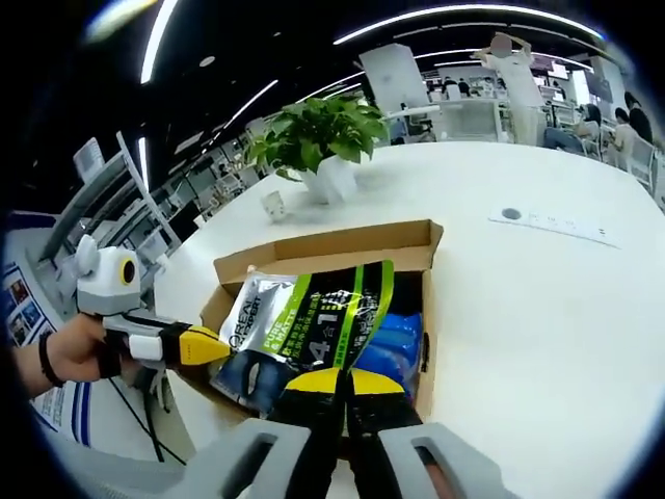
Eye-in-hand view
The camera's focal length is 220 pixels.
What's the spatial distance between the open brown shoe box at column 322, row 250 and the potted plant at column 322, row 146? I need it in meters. About 0.270 meters
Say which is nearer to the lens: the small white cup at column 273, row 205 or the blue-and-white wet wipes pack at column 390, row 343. The blue-and-white wet wipes pack
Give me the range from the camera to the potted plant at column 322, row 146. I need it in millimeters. About 463 millimeters
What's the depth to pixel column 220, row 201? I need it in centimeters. About 444.6 centimeters
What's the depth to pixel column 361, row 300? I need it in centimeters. About 13.8 centimeters
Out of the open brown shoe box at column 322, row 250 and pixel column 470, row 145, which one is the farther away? Pixel column 470, row 145
